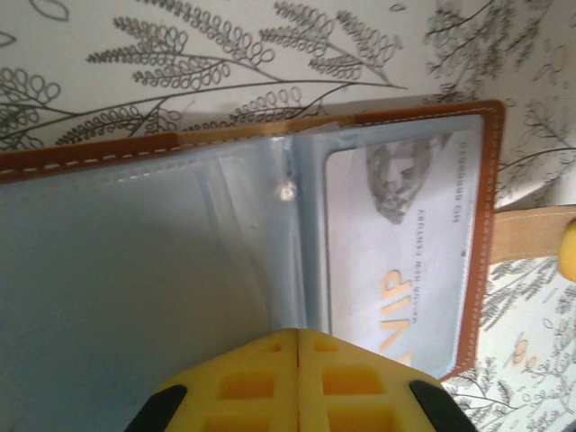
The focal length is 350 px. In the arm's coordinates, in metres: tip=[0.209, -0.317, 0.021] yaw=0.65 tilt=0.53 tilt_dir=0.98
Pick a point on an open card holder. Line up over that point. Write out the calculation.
Open card holder: pixel (136, 261)
Going straight down, the gripper lands at: (290, 336)
Offset right in the picture ~ -0.036 m
Offset up in the picture ~ 0.031 m
Picture right, in the arm's axes = (cos(yaw), sin(yaw)) = (cos(0.65), sin(0.65)) = (0.796, 0.605)
Picture up, in the arm's axes = (-sin(yaw), cos(yaw)) = (-0.605, 0.796)
Move = offset right * picture right + offset up * picture up = -0.036 * (0.796, 0.605) + 0.031 * (-0.605, 0.796) = (-0.047, 0.003) m
New position = tip + move = (0.209, -0.317) + (-0.047, 0.003) = (0.162, -0.314) m
Distance to move = sqrt((-0.047)**2 + 0.003**2) = 0.047 m
Lined up before the move (within 0.02 m)? 0.047 >= 0.02, so no
